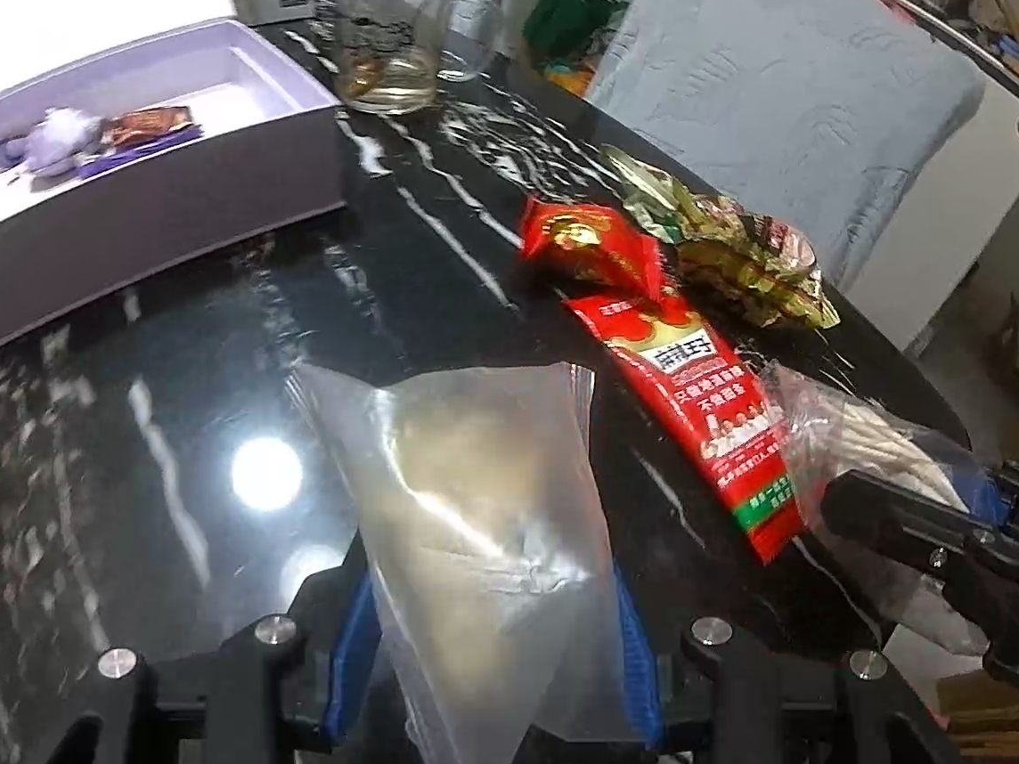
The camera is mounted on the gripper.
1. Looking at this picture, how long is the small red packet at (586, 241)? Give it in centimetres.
about 6.8 cm
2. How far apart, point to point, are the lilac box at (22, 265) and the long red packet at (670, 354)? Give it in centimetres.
about 27.9 cm
